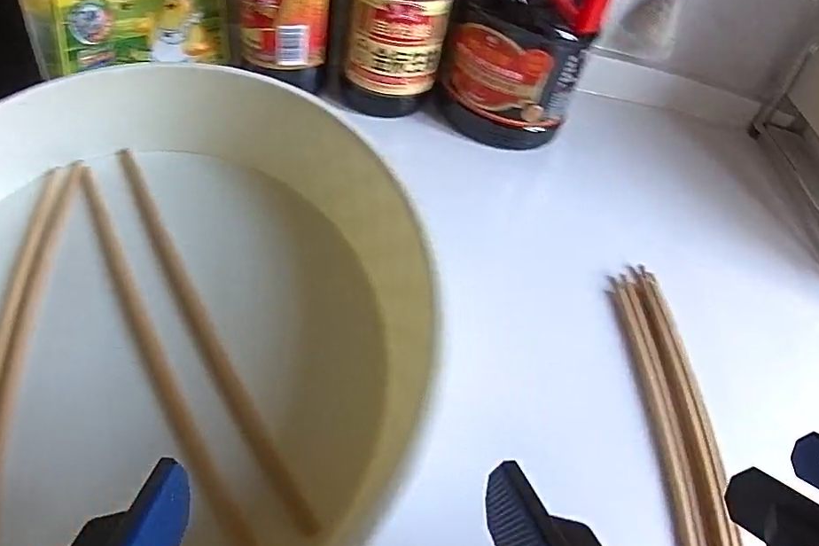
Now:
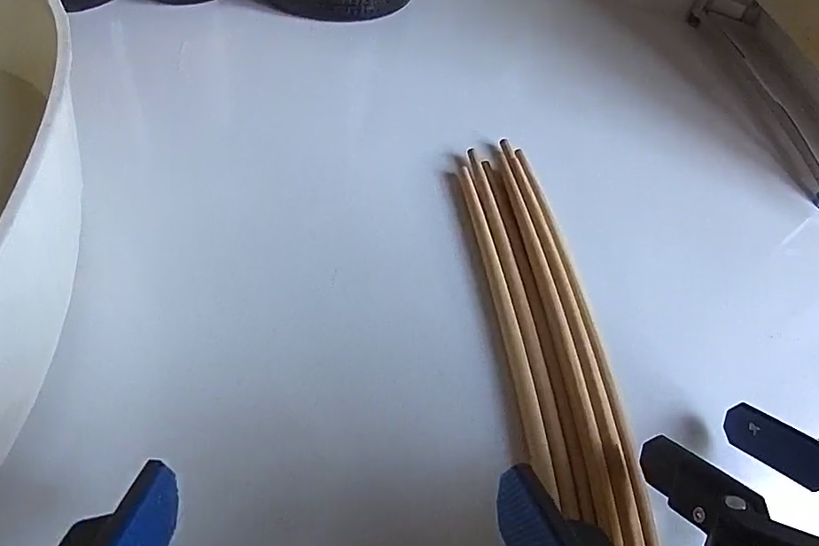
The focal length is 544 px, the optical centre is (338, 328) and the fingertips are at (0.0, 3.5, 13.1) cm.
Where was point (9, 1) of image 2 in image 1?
[281, 109]
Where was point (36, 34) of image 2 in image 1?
[316, 145]
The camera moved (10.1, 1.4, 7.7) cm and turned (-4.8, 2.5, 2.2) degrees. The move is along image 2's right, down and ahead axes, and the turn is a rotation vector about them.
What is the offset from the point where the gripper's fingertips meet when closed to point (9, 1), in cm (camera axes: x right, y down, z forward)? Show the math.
Match in image 1: (281, 109)
Lens distortion: too large to triangulate
Estimated depth ≈ 16.6 cm
Right of the camera ≈ -13.8 cm
Down from the camera ≈ -13.8 cm
Offset = (right, down, depth) - fingertips = (-13.8, -13.8, 16.6) - (0.0, 3.5, 13.1) = (-13.8, -17.3, 3.5) cm
Would the fingertips close on that exact spot? no
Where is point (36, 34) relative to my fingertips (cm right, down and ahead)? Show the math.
Match in image 1: (316, 145)
Lens distortion: too large to triangulate
Estimated depth ≈ 16.8 cm
Right of the camera ≈ -12.0 cm
Down from the camera ≈ -11.7 cm
Offset = (right, down, depth) - fingertips = (-12.0, -11.7, 16.8) - (0.0, 3.5, 13.1) = (-12.0, -15.2, 3.7) cm
Would the fingertips close on that exact spot? no
